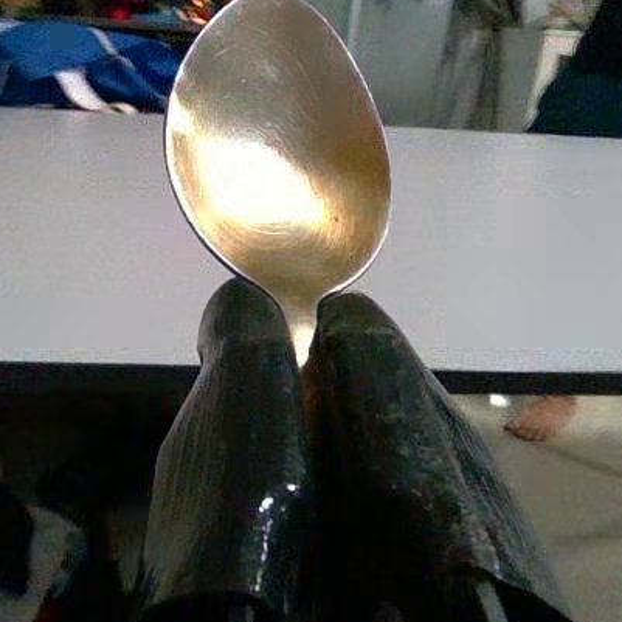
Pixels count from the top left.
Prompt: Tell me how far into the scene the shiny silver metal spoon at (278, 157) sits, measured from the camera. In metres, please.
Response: 0.120 metres

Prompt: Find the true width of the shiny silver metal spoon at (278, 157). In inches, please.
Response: 2.0 inches

